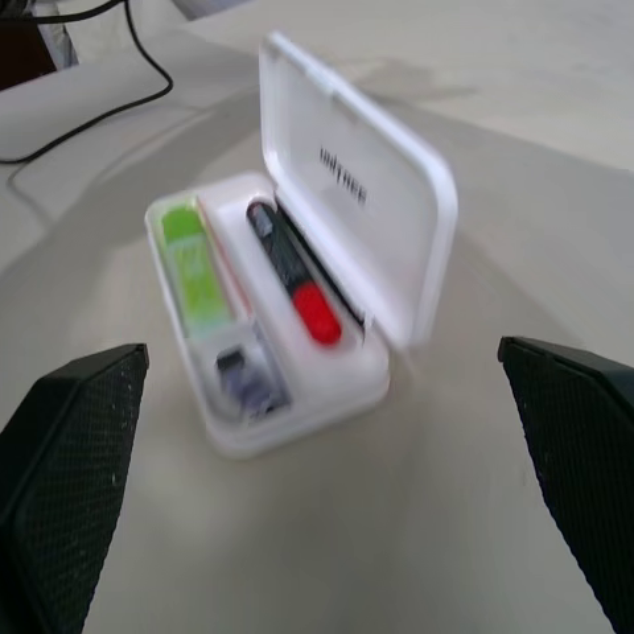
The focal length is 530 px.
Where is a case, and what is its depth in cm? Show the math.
Position in the image: (365, 192)
Endpoints: (198, 403), (394, 119)
Size in the image = sqrt((394 - 198)**2 + (403 - 119)**2) = 345 px
Physical size ~ 15.4 cm
Depth = focal length * physical size / size in the image = 530 * 15.4 / 345 = 23.7 cm
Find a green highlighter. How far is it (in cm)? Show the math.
Position in the image: (201, 297)
Endpoints: (171, 275), (211, 262)
Size in the image = sqrt((211 - 171)**2 + (275 - 262)**2) = 42 px
Physical size ~ 2.5 cm
Depth = focal length * physical size / size in the image = 530 * 2.5 / 42 = 31.5 cm
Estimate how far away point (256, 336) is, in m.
0.280
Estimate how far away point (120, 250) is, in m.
0.361
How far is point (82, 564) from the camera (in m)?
0.069
